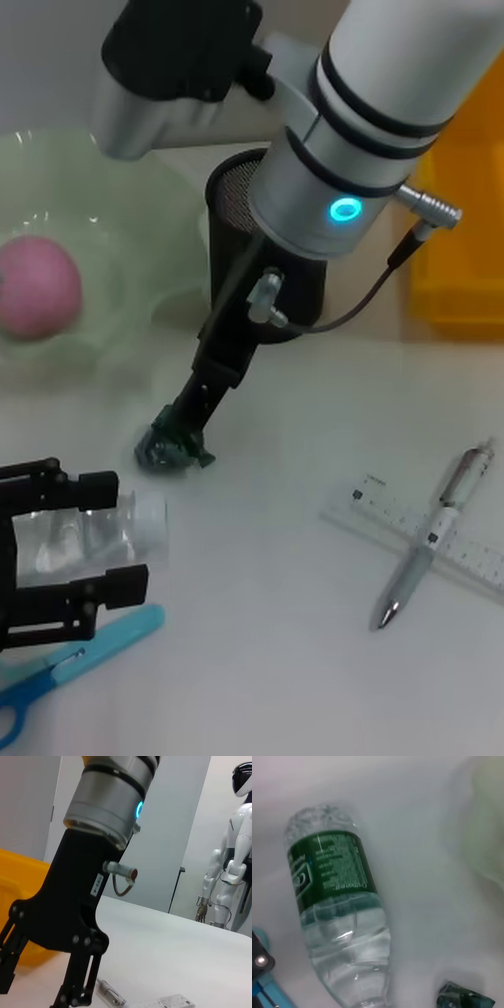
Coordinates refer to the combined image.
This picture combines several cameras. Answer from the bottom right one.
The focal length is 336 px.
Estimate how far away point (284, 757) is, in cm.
35.4
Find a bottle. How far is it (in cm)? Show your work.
Location: (338, 914)
Opposite edges: (299, 917), (381, 900)
Span in pixels = √((381 - 299)² + (917 - 900)²) = 84 px
Real span ≈ 5.8 cm
Distance = focal length · real span / span in pixels = 336 · 5.8 / 84 = 23.2 cm
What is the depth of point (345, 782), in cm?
33.9
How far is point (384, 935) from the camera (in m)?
0.237
